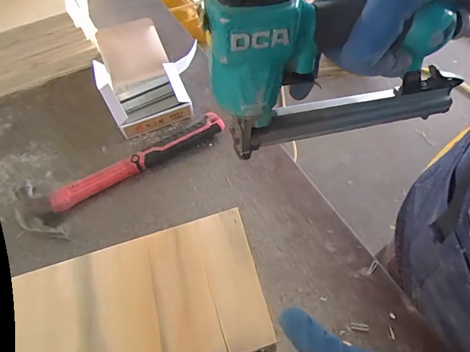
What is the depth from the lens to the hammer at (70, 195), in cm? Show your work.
Edge pixels: (14, 210), (224, 128)
Physical span across the line of sight ≈ 35.9 cm
Apparent span = √((224 - 14)² + (210 - 128)²) = 225 px
Focal length ≈ 380 px
Distance = focal length × physical span / apparent span = 380 × 35.9 / 225 = 60.6 cm
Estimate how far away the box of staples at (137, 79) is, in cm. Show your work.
Edge pixels: (141, 18), (141, 135)
Physical span across the line of sight ≈ 22.2 cm
Apparent span = 135 - 18 = 117 px
Distance = focal length × physical span / apparent span = 380 × 22.2 / 117 = 72.1 cm
